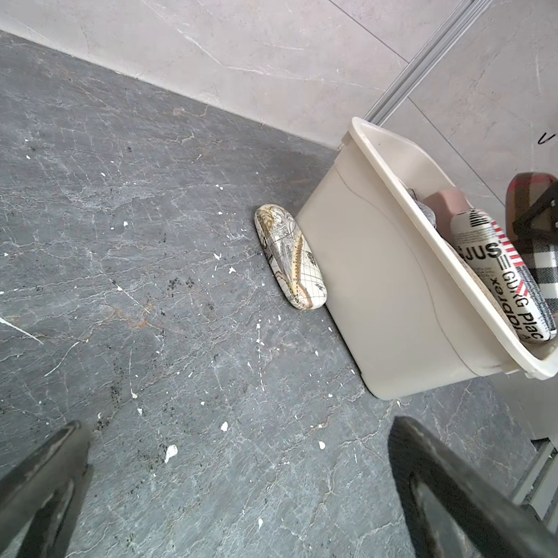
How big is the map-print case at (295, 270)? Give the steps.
Physical size ≈ 15.5 cm
Edges: (264, 204), (314, 308)
Size in pixels = √((314 − 264)² + (308 − 204)²) = 115 px
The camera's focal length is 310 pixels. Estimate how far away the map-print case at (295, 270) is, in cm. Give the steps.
Depth = focal length × physical size / size in pixels = 310 × 15.5 / 115 = 41.8 cm
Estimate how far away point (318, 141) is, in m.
0.82
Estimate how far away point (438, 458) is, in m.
0.07
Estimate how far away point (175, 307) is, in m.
0.32
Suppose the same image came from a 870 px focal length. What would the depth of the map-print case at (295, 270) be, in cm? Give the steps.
Depth = focal length × physical size / size in pixels = 870 × 15.5 / 115 = 117.3 cm
